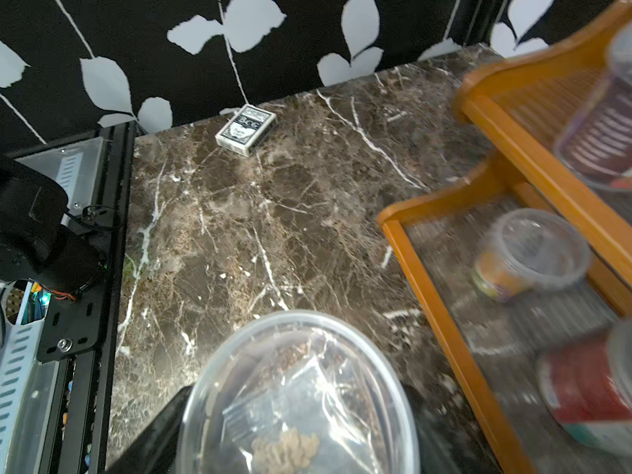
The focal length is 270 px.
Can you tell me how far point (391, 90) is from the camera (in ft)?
1.670

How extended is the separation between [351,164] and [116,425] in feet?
1.355

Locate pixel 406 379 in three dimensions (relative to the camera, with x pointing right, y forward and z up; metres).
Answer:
(0.086, 0.263, -0.129)

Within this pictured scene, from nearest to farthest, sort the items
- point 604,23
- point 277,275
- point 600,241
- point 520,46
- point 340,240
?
1. point 600,241
2. point 604,23
3. point 277,275
4. point 340,240
5. point 520,46

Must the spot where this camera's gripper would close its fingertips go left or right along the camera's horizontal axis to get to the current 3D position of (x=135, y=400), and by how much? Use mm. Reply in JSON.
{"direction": "left", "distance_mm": 179}

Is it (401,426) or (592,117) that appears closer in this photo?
(401,426)

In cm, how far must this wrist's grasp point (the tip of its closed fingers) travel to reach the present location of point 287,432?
1.7

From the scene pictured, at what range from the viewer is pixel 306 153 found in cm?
43.2

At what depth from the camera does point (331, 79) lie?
22.62 inches

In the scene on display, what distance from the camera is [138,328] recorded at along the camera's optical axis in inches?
11.51

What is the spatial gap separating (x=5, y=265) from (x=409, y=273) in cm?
40.0

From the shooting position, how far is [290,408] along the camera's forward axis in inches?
3.14

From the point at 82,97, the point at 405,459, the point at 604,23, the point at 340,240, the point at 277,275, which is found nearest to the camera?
the point at 405,459

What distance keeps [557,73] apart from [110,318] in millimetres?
482

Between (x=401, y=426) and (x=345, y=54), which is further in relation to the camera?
(x=345, y=54)

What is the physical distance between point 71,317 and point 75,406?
9.3 centimetres

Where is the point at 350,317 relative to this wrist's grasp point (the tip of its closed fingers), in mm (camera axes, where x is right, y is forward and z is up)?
(45, 201, -30)

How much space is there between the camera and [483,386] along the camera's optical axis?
23.9cm

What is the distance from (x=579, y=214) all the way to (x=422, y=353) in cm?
17.1

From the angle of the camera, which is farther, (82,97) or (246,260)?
(82,97)

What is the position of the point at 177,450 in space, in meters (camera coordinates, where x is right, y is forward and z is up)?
(-0.038, 0.069, -0.055)

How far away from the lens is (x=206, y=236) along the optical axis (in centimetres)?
35.6

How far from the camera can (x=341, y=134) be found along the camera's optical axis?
453 millimetres

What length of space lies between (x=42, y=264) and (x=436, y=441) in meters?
0.366

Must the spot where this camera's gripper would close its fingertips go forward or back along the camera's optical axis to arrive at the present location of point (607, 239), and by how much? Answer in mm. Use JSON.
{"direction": "forward", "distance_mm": 58}

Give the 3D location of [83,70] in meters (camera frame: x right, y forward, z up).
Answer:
(-0.393, 0.423, 0.263)

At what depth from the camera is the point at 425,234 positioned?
345 mm
